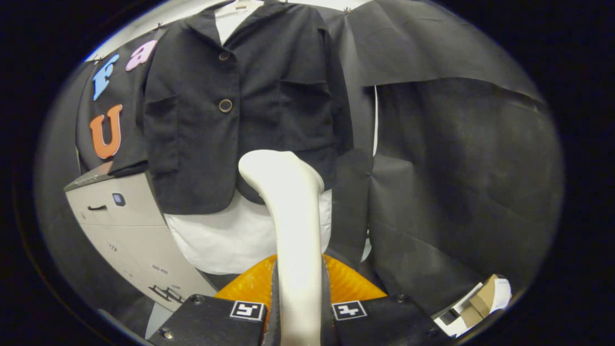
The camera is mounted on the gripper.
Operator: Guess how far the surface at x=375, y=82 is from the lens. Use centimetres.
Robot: 64.1 centimetres
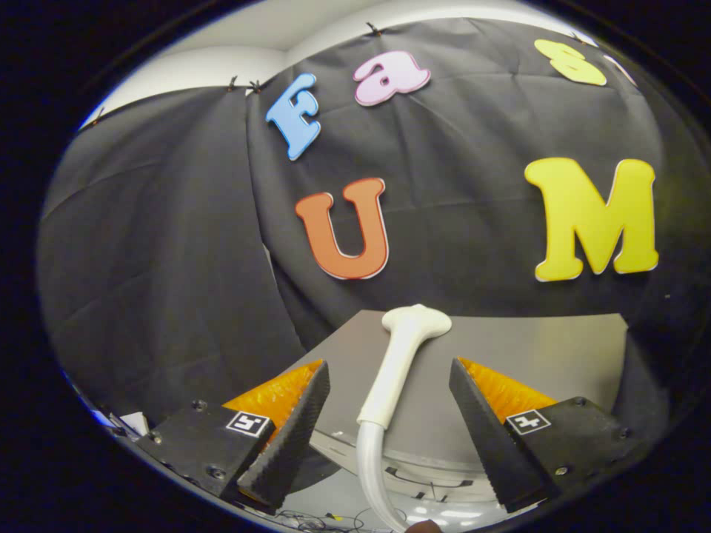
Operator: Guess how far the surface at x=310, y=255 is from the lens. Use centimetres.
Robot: 70.3 centimetres
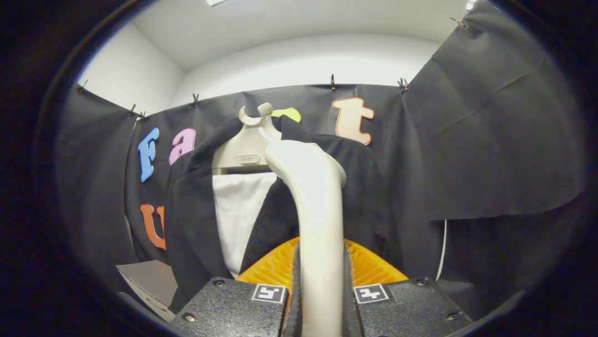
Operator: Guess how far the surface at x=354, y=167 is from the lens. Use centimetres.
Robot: 23.2 centimetres
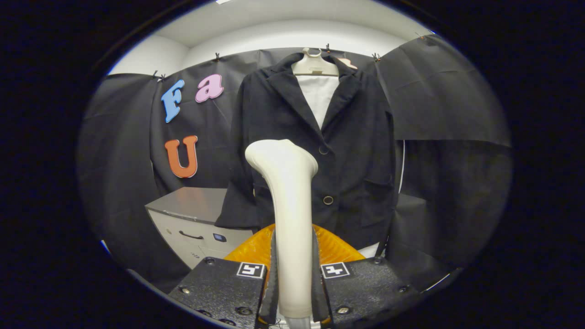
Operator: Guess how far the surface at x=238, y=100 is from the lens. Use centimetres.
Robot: 34.0 centimetres
